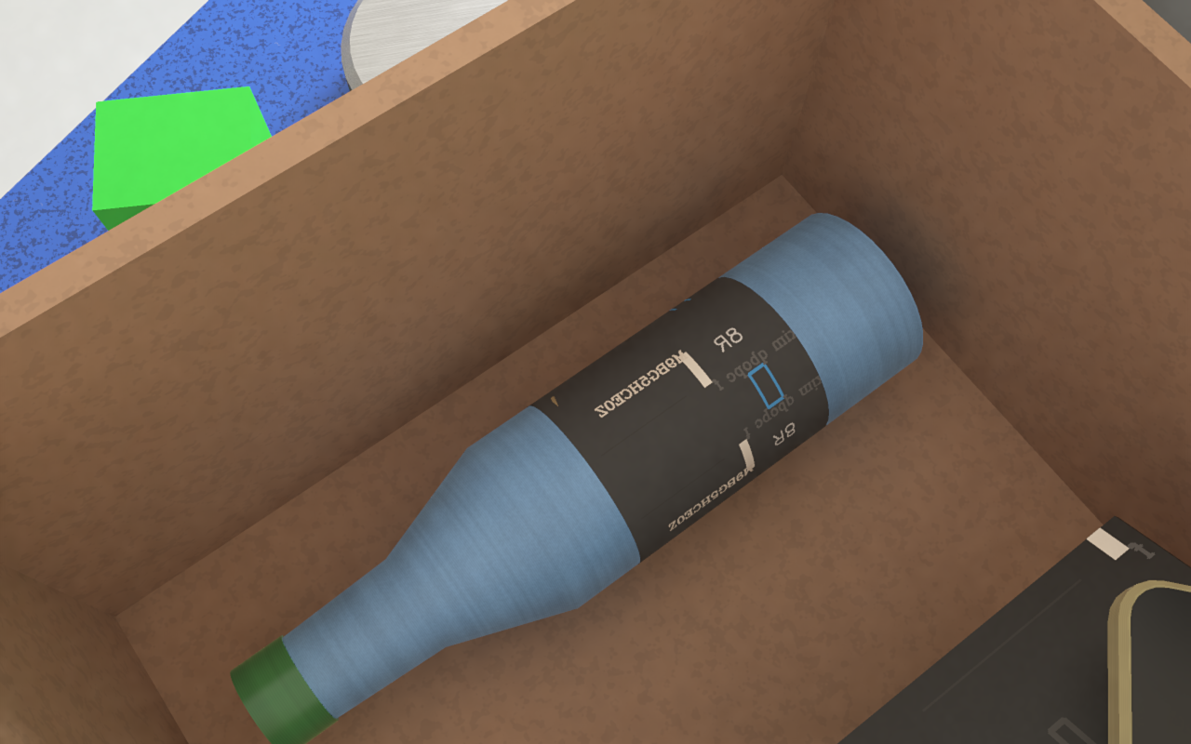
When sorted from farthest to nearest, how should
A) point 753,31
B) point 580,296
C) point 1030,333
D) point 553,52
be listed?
point 580,296, point 1030,333, point 753,31, point 553,52

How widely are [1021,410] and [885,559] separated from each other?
69 mm

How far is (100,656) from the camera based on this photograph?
332 millimetres

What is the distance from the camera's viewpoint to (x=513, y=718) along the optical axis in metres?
0.365

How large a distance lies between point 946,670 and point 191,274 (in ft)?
0.665

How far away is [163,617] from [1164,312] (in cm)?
31.4

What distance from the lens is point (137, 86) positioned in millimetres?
456

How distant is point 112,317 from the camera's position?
0.248m

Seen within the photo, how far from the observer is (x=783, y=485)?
1.294 ft

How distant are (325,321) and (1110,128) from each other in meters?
0.205

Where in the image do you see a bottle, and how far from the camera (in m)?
[606, 469], 0.334 m

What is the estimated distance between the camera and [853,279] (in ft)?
1.172

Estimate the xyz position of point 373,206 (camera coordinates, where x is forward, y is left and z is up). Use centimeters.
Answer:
(27.8, 5.3, 4.0)

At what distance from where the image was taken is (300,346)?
0.310 meters

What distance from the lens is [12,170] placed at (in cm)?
143.3

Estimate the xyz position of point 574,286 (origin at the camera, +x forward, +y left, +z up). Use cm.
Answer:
(39.9, 0.7, 2.9)

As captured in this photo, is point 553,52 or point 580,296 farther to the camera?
point 580,296

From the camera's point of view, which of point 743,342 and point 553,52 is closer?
point 553,52
